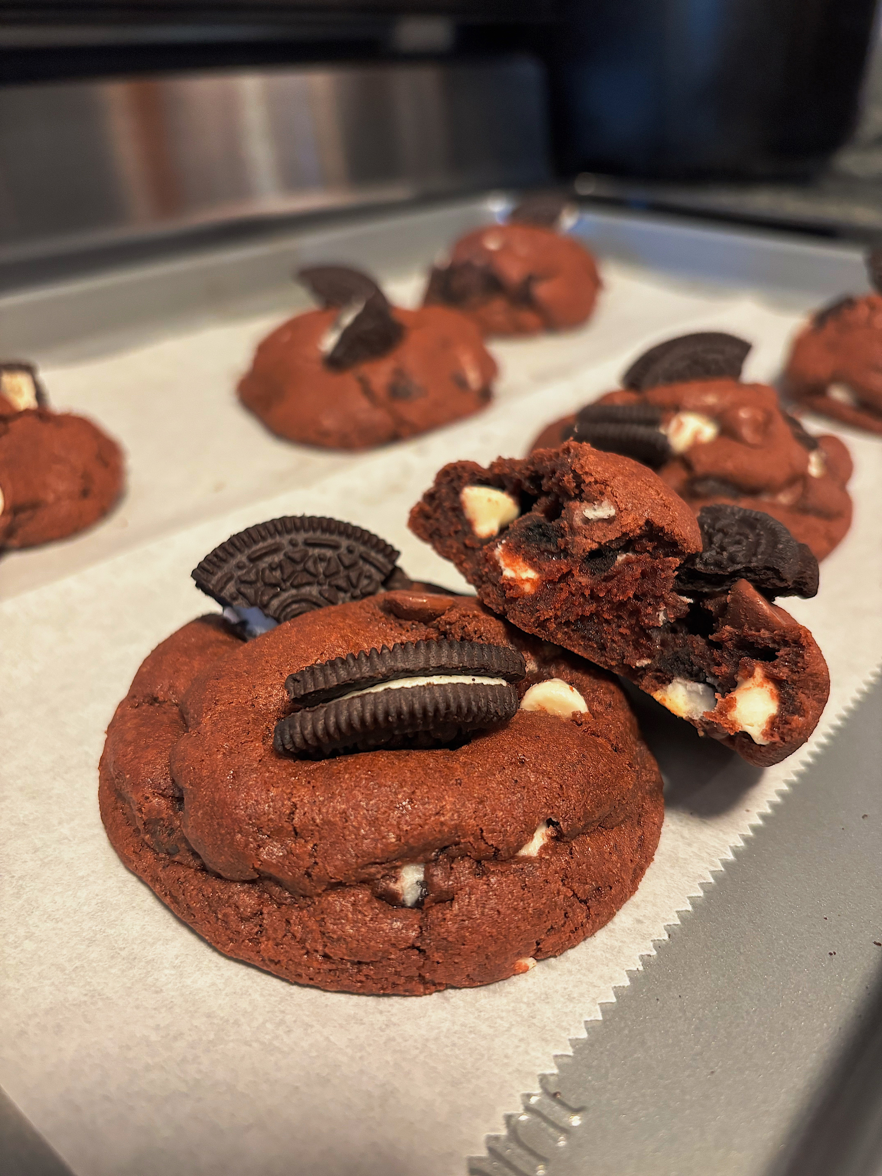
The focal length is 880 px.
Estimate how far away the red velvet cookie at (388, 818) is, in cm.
13.2
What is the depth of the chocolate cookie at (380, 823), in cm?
13.2
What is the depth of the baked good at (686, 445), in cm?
21.6
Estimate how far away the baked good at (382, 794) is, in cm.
13.2
